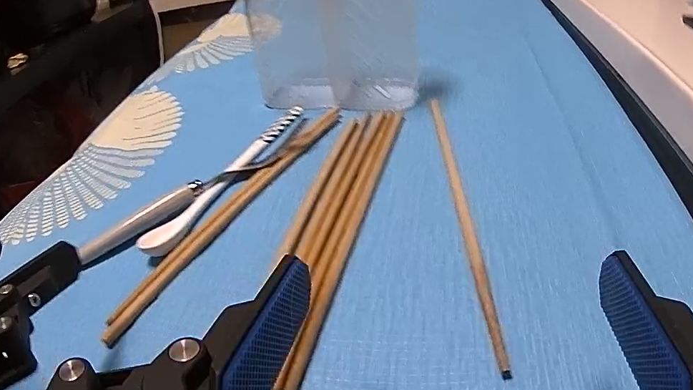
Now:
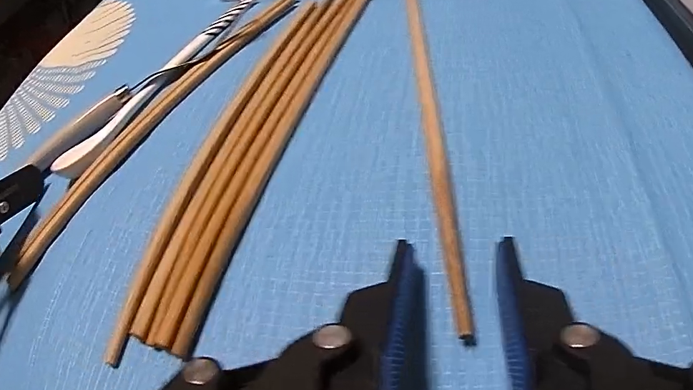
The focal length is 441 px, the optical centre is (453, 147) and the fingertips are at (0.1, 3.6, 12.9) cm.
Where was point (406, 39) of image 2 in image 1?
[440, 158]
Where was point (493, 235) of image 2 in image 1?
[519, 307]
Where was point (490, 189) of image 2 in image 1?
[515, 275]
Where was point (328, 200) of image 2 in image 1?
[395, 284]
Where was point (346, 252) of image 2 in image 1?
[414, 321]
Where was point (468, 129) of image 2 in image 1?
[495, 233]
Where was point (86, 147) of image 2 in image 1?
[169, 230]
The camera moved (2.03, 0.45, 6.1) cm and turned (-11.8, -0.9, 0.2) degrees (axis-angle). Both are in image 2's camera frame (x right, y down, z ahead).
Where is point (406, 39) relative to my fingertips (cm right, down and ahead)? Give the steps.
Match in image 1: (440, 158)
Lens distortion: small
Corrected for the turn = (440, 158) rotated by (11.8, 0.9, -0.2) degrees = (447, 66)
Disparity in x = 447 - 406 = 41 px
Pixels from centre = 447 - 453 = -6 px
Depth = (focal length * move right - pixels from centre * move ahead) / disparity = (441 * 2.03 - (-6) * 6.1) / 41 = (895.23 - (-36.6)) / 41 = 931.83 / 41 = 22.7 cm
Right of the camera ≈ -2.5 cm
Down from the camera ≈ -5.7 cm
Offset = (right, down, depth) - fingertips = (-2.5, -5.7, 22.7) - (0.1, 3.6, 12.9) = (-2.6, -9.3, 9.8) cm
If I closed now, would that point be between the fingertips? no
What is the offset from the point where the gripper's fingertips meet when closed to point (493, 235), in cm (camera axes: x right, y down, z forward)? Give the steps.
Match in image 1: (519, 307)
Lens distortion: too large to triangulate
Estimated depth ≈ 13.8 cm
Right of the camera = (x - centre x) * depth / focal length = (493 - 453) * 13.8 / 441 = 1.3 cm
Down from the camera = (y - centre y) * depth / focal length = (235 - 147) * 13.8 / 441 = 2.8 cm
Offset = (right, down, depth) - fingertips = (1.3, 2.8, 13.8) - (0.1, 3.6, 12.9) = (1.2, -0.8, 0.9) cm
If I closed now, would that point be between the fingertips? maybe
